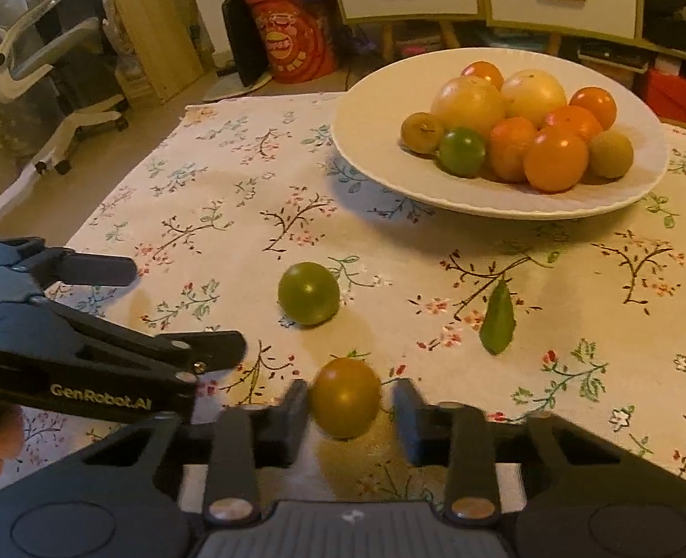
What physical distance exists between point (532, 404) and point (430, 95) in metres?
0.227

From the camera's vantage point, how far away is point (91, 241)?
0.298m

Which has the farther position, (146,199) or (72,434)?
(146,199)

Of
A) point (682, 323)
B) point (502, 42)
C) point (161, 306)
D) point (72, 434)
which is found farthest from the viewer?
point (502, 42)

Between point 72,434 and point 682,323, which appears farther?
point 72,434

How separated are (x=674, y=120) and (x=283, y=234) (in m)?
1.072

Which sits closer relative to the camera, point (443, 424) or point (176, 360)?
point (443, 424)

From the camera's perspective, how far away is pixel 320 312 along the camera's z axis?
19.0cm

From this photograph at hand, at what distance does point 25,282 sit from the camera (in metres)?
0.139

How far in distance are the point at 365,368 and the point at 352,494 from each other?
0.169 ft

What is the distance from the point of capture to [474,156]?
0.212 metres

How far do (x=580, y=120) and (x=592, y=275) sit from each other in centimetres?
8.8

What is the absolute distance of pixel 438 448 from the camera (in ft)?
0.305

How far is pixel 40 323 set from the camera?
4.43 inches

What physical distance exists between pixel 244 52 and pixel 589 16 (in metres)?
1.011

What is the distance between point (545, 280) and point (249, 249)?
0.168 meters

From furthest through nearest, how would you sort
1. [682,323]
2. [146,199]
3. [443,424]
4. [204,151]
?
[204,151] > [146,199] > [682,323] > [443,424]

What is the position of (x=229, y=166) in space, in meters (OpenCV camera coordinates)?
(-0.087, -0.086, 0.299)

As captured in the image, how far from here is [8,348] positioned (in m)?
0.090

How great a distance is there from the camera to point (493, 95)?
220 mm

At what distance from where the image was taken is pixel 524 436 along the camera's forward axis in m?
0.080

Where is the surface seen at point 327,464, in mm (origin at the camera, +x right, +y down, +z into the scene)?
(-7, 74, 152)

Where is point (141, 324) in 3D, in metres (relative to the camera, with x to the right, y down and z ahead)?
(-0.121, 0.026, 0.225)
